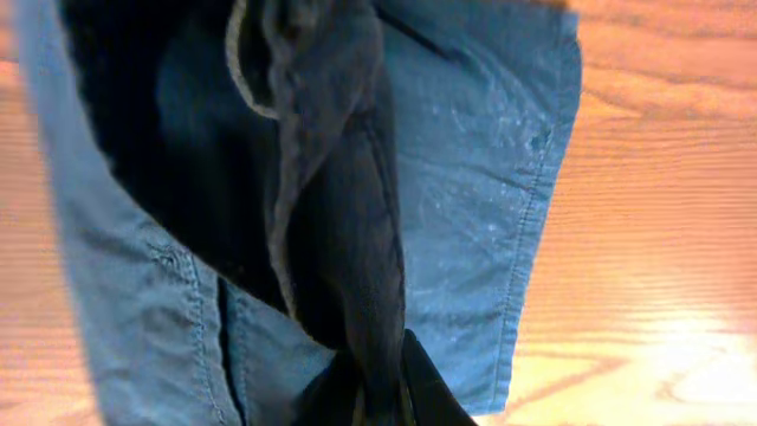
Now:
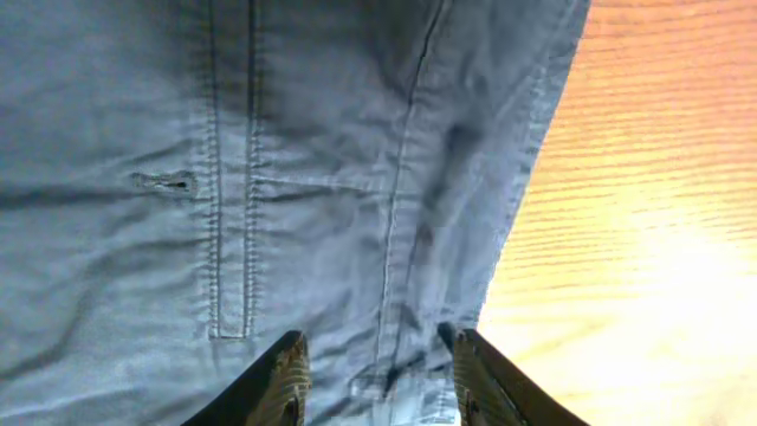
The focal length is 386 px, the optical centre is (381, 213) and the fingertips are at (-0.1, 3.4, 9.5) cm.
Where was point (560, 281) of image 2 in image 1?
[583, 325]
